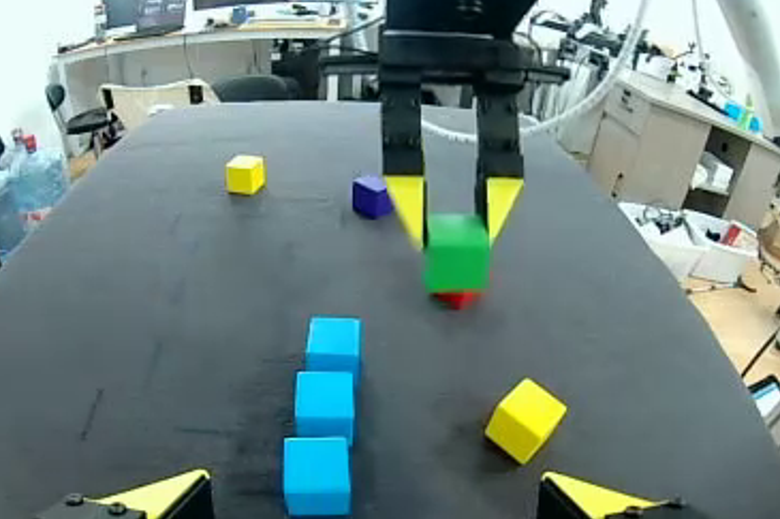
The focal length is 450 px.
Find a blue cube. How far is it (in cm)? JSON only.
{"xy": [317, 485], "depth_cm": 19.4}
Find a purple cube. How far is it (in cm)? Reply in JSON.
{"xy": [368, 189], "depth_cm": 40.6}
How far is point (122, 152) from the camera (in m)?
0.541
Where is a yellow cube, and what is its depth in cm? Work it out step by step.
Location: (520, 423)
Edges: (502, 447), (547, 391)
Span in pixels = √((547 - 502)² + (447 - 391)²) = 72 px
Real span ≈ 3.9 cm
Distance = focal length × real span / span in pixels = 450 × 3.9 / 72 = 24.4 cm
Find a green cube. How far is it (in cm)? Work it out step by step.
Location: (460, 242)
Edges: (457, 214), (457, 291)
Span in pixels = 291 - 214 = 77 px
Real span ≈ 4.0 cm
Distance = focal length × real span / span in pixels = 450 × 4.0 / 77 = 23.4 cm
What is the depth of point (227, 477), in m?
0.223
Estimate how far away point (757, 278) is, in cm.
195.2
